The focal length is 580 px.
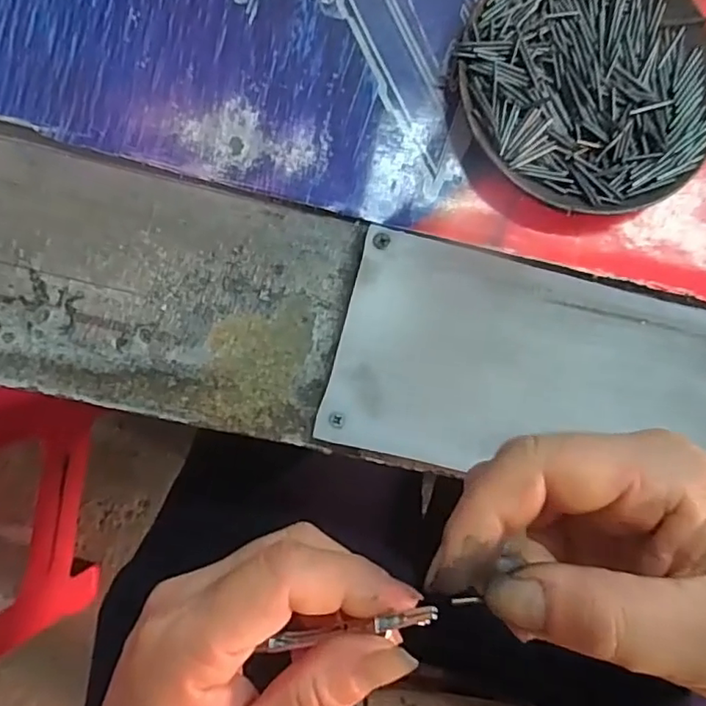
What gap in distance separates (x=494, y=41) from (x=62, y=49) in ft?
0.606

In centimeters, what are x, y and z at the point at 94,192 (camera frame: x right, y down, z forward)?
(-11.0, -6.9, 25.0)

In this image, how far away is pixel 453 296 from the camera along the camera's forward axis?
246 mm

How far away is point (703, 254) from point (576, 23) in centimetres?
11.9

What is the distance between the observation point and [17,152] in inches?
9.76

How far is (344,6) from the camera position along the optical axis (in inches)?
10.10

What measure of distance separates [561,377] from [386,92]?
147 millimetres

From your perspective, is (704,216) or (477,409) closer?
(477,409)

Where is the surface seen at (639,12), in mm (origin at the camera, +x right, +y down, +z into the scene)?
(129, -154, 255)

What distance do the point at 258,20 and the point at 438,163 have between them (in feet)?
0.332

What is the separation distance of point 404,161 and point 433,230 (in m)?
0.034

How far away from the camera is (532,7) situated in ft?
0.813

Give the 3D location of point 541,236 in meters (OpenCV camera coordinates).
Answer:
(0.085, -0.052, 0.258)

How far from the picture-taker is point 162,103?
0.252m

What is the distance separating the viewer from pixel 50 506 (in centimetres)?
73.3

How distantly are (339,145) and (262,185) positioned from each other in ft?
0.126

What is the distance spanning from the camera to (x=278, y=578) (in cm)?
16.8

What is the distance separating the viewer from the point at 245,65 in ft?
0.833

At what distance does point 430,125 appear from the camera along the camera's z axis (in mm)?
258
